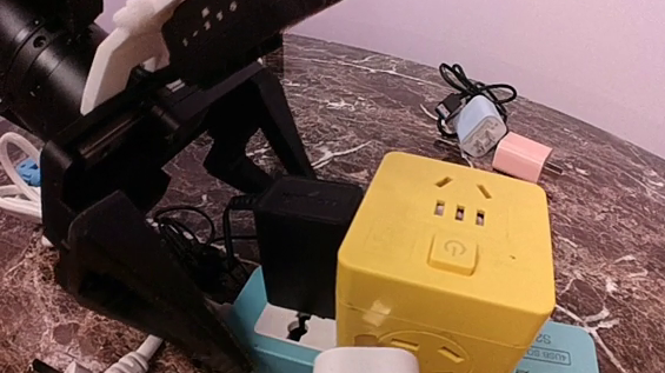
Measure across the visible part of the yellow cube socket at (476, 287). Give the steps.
Real span ≈ 5.7 cm
Opposite edges: (338, 253), (553, 307)
Span in pixels = √((553 − 338)² + (307 − 253)²) = 222 px
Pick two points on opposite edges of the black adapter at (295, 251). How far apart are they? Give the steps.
Real span ≈ 5.2 cm
Opposite edges: (283, 306), (313, 179)
Span in pixels = √((313 − 283)² + (306 − 179)²) = 130 px
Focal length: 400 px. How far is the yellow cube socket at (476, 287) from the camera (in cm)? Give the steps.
Depth = focal length × real span ÷ span in pixels = 400 × 5.7 ÷ 222 = 10.3 cm
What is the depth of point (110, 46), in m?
0.100
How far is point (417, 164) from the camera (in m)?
0.134
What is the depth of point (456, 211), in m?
0.117
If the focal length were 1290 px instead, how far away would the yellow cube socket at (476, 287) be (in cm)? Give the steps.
Depth = focal length × real span ÷ span in pixels = 1290 × 5.7 ÷ 222 = 33.1 cm
